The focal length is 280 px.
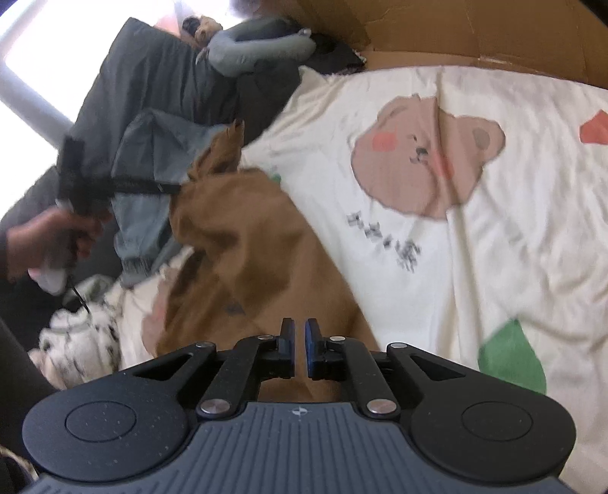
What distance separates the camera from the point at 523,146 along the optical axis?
21.3 centimetres

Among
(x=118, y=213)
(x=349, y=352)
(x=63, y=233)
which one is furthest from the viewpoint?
(x=118, y=213)

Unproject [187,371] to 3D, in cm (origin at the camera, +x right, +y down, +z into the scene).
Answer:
(-3.2, 3.1, 6.9)

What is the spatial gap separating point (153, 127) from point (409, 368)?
2.485ft

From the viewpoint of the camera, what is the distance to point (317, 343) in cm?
10.1

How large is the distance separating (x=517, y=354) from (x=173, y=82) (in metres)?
0.835

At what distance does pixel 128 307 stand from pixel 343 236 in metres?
0.513

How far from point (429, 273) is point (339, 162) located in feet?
0.681

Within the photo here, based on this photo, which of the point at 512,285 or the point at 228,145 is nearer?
the point at 512,285

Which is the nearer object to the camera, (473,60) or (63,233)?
(63,233)

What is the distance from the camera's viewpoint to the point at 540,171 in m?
0.193

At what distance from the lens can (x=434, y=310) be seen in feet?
0.691

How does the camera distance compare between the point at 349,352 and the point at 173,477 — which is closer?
the point at 173,477

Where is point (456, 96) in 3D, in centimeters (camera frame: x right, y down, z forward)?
(20.2, -21.7, 29.2)

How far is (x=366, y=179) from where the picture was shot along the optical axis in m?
0.323

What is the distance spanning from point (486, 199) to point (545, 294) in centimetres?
10.5

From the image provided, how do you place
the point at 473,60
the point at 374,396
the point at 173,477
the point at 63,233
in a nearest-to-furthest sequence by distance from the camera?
the point at 173,477 < the point at 374,396 < the point at 63,233 < the point at 473,60

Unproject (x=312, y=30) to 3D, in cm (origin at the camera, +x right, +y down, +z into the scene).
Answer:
(2.0, -58.7, 55.4)

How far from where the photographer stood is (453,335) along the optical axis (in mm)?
191

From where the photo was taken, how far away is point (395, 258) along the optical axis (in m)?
0.257

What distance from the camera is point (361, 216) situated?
304mm

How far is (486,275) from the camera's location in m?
0.193

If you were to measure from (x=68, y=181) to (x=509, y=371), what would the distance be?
0.481 meters
